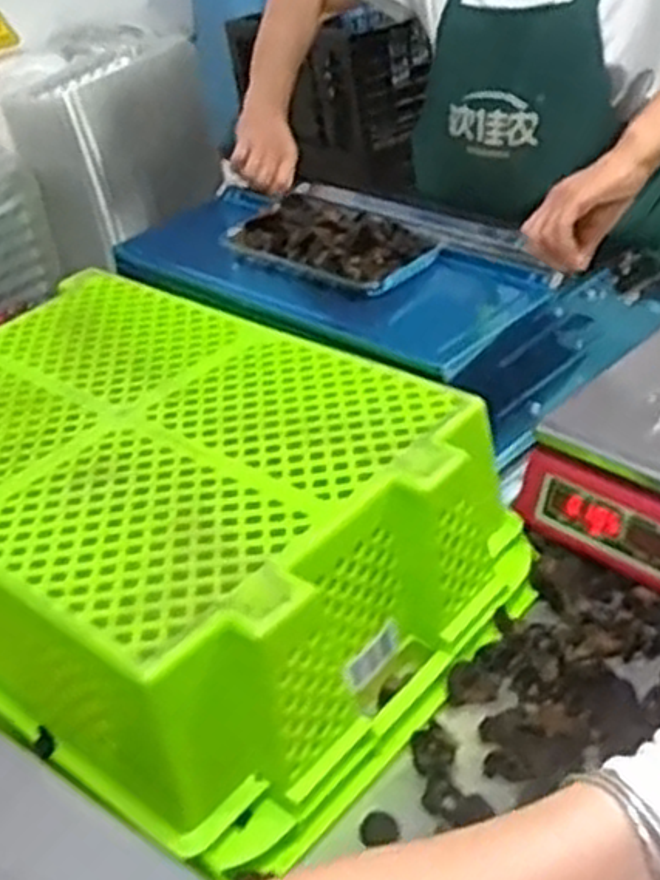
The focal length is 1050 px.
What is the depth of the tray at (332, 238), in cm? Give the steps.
Edges: (250, 216), (422, 270)
Actual span ≈ 18.8 cm
Apparent span = sqrt((422 - 250)^2 + (270 - 216)^2) = 180 px
Distance = focal length * actual span / apparent span = 1050 * 18.8 / 180 = 109.7 cm
